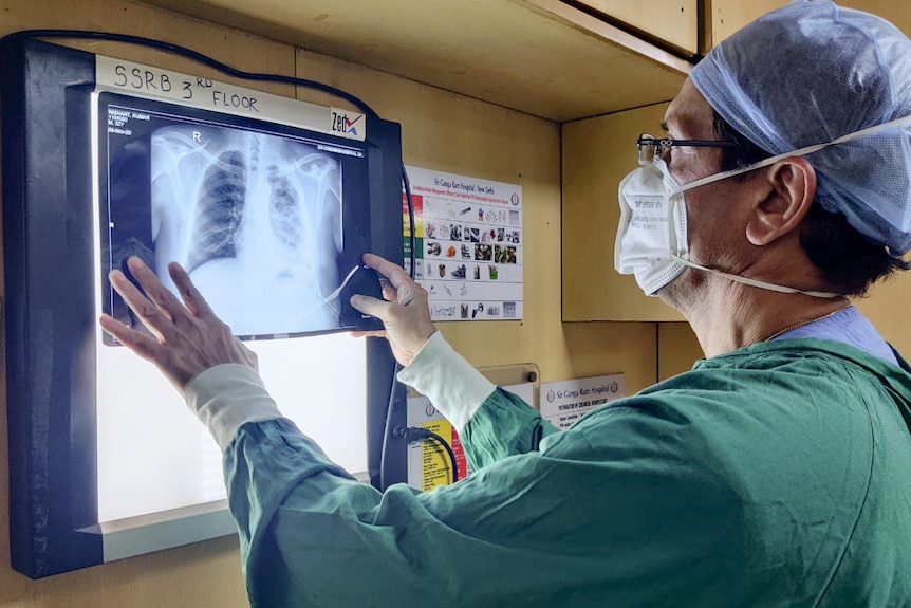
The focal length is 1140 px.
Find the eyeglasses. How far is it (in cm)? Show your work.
Position in the image: (666, 143)
Edges: (638, 149), (736, 142)
Size in the image = sqrt((736 - 638)**2 + (149 - 142)**2) = 98 px
Actual size ~ 9.3 cm
Distance = focal length * actual size / size in the image = 1140 * 9.3 / 98 = 108.2 cm
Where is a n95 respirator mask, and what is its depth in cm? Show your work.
Position in the image: (667, 226)
Edges: (620, 226), (840, 294)
Size in the image = sqrt((840 - 620)**2 + (294 - 226)**2) = 230 px
Actual size ~ 22.2 cm
Distance = focal length * actual size / size in the image = 1140 * 22.2 / 230 = 110.0 cm
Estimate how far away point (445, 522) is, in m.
0.880
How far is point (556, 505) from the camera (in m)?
0.857
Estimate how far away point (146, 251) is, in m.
1.011
